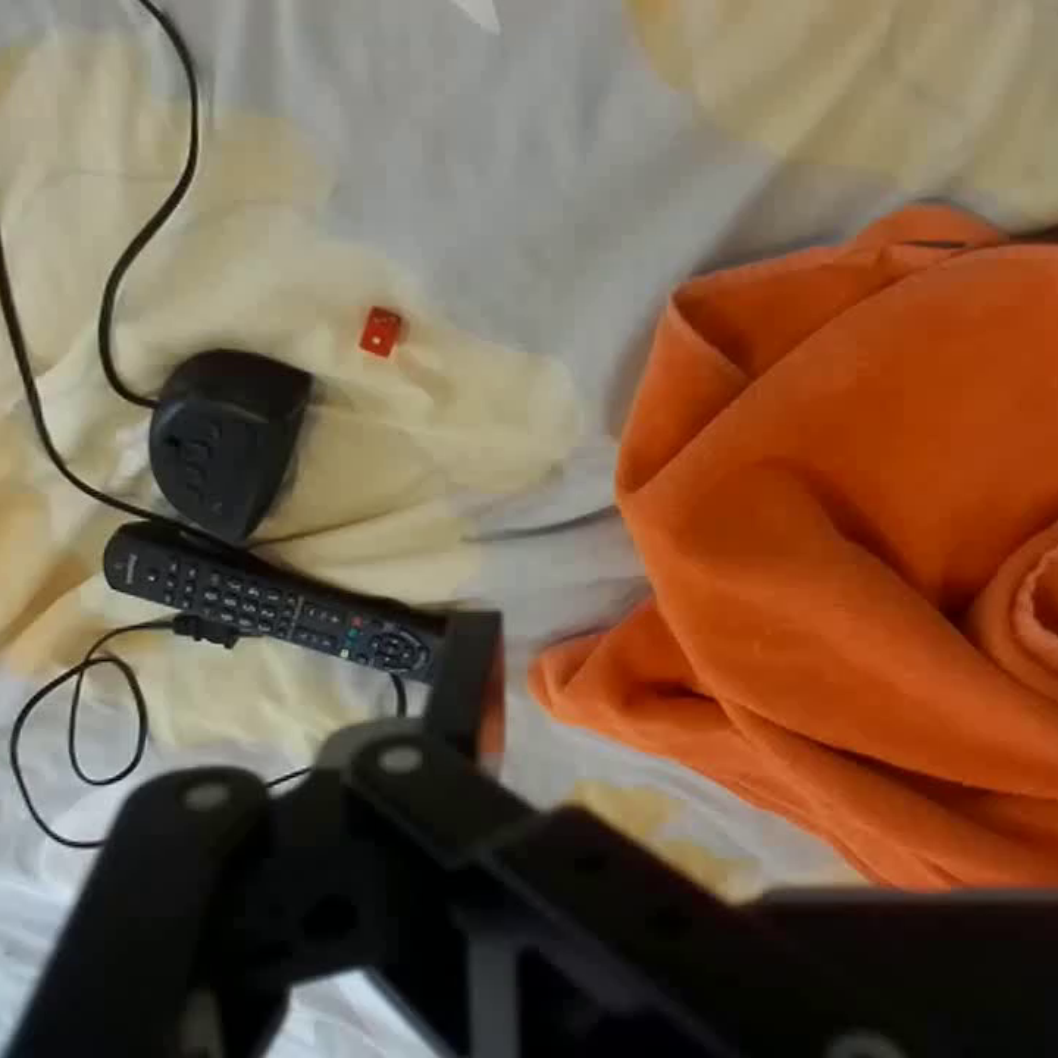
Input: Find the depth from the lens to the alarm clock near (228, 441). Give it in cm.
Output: 52.6 cm, roughly.
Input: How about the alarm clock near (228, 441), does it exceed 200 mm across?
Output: no
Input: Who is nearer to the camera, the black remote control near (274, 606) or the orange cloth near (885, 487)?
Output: That's the orange cloth.
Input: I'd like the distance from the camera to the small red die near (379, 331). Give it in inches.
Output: About 19.6 in from the camera.
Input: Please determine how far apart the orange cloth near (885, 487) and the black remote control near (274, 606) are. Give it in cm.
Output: 33.3 cm
